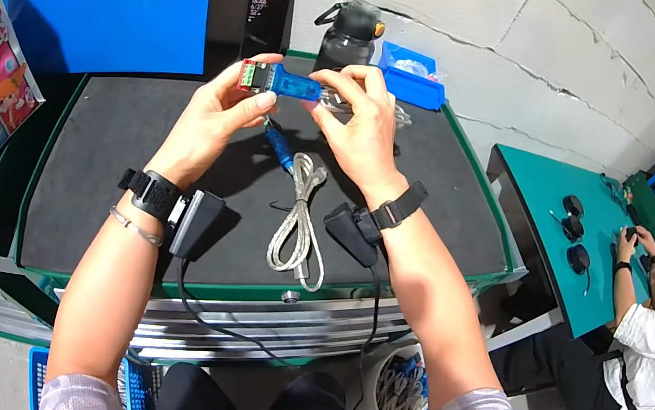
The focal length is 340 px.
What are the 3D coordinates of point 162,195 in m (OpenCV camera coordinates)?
(-0.146, -0.009, 0.271)

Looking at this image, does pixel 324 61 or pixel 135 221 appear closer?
pixel 135 221

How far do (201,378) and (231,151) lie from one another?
1.629 feet

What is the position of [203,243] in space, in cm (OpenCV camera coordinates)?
(-12.6, 3.9, 32.5)

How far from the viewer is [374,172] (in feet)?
1.11

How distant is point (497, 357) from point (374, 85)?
1.38m

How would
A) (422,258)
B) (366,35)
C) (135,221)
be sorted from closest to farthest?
(135,221), (422,258), (366,35)

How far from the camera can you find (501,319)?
1.48 m

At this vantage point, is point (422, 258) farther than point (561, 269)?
No

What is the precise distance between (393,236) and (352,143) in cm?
10.7

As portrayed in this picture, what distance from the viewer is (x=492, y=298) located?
5.005ft

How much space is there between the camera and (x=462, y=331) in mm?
337

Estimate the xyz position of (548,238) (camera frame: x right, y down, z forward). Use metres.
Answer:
(0.584, 0.088, 0.741)

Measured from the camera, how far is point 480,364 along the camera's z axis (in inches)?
12.42

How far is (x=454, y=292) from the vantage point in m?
0.34

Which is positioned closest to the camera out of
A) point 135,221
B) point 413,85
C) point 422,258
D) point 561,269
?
point 135,221

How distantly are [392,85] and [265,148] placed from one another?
0.943 feet

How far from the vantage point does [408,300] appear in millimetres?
359

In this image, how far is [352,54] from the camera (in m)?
0.51

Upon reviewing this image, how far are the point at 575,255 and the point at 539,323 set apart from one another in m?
0.21

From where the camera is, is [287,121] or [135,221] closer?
[135,221]

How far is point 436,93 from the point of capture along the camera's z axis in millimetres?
593

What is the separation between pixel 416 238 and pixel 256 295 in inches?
7.21
